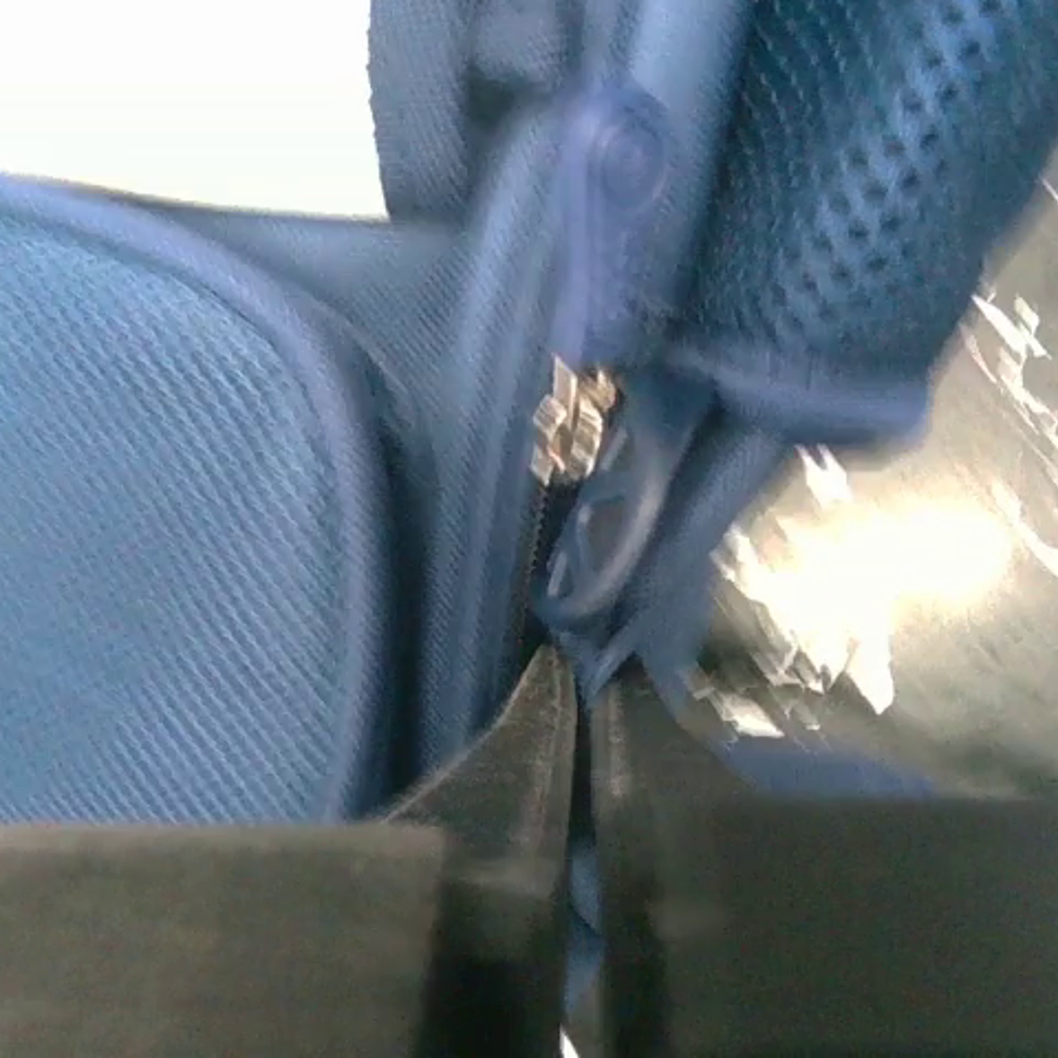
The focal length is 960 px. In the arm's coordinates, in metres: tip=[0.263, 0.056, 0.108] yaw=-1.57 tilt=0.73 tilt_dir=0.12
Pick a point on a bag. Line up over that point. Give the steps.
Bag: at (122, 461)
Going straight down, the gripper lands at: (608, 551)
Gap right in the picture ≈ -0.064 m
Gap up in the picture ≈ 0.030 m
Picture right, in the arm's axes = (cos(yaw), sin(yaw)) = (cos(-1.57), sin(-1.57)) = (0.001, -1.000)
Picture up, in the arm's axes = (-sin(yaw), cos(yaw)) = (1.000, 0.001)
Move = gap right × picture right + gap up × picture up = -0.064 × (0.001, -1.000) + 0.030 × (1.000, 0.001) = (0.030, 0.064) m
Target = tip + move = (0.263, 0.056) + (0.030, 0.064) = (0.293, 0.120) m
Length of the move = √(0.030² + 0.064²) = 0.071 m
Lined up to begin with (within 0.02 m)? 0.071 ≥ 0.02, so no
